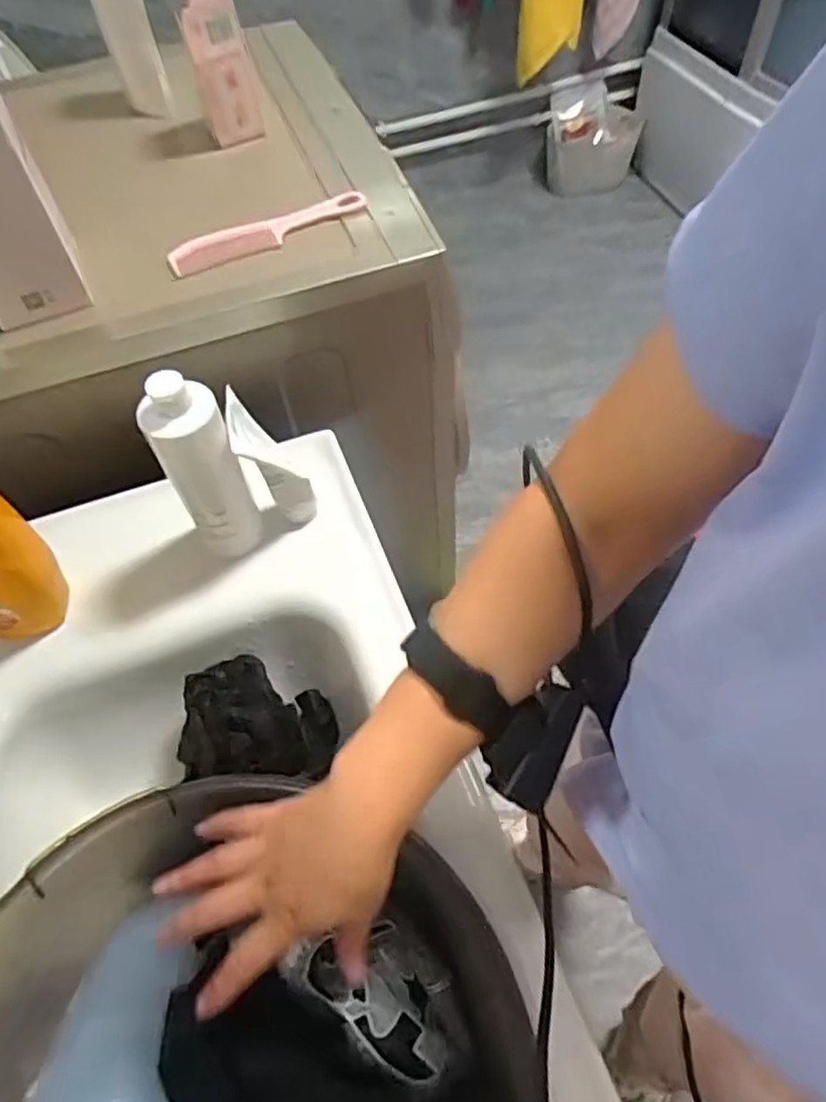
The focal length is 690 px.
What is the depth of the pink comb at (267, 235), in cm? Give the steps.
Edges: (168, 265), (366, 201)
Physical size ≈ 21.2 cm
Size in pixels = sqrt((366 - 168)^2 + (265 - 201)^2) = 208 px
Distance from the camera = focal length * physical size / size in pixels = 690 * 21.2 / 208 = 70.3 cm
